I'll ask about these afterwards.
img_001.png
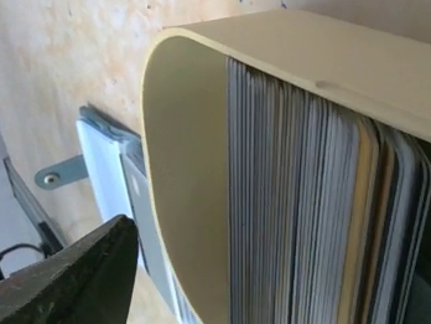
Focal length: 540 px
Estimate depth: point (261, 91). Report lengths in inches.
Around 4.5 inches.
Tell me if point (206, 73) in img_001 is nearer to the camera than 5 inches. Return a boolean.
false
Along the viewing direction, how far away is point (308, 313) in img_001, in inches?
Depth: 5.0 inches.
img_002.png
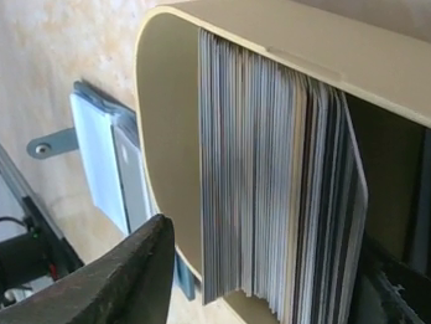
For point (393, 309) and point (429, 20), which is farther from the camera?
It would be point (429, 20).
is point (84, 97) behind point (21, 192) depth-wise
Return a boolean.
false
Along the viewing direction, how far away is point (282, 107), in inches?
Roughly 4.9 inches.
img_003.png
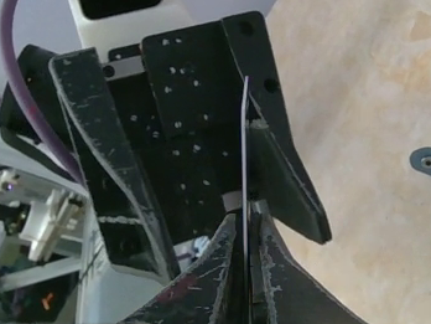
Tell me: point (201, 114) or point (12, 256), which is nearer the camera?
Point (201, 114) is closer.
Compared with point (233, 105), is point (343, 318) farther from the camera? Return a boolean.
false
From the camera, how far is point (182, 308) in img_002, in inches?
Close to 14.7 inches.
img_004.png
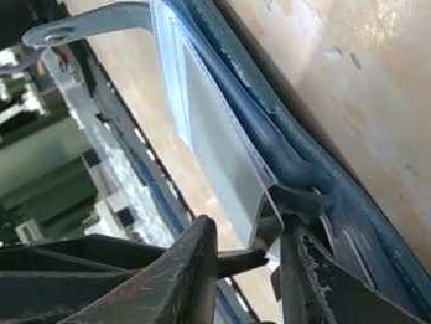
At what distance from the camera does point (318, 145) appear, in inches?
Its depth is about 4.7 inches.
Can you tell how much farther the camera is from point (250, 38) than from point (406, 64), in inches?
My estimate is 2.0 inches.
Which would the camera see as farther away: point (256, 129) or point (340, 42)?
Point (256, 129) is the more distant one.
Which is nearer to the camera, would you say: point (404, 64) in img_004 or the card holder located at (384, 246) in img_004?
Point (404, 64) in img_004 sits closer.
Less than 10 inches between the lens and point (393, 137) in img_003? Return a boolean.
false
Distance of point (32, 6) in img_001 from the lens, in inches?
16.7 inches from the camera.
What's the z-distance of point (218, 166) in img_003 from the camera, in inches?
Close to 10.4 inches.
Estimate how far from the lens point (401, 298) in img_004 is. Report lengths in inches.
Depth: 4.4 inches.
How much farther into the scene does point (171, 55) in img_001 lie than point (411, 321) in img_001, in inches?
2.0 inches farther.
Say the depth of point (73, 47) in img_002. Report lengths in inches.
Looks like 15.8 inches.
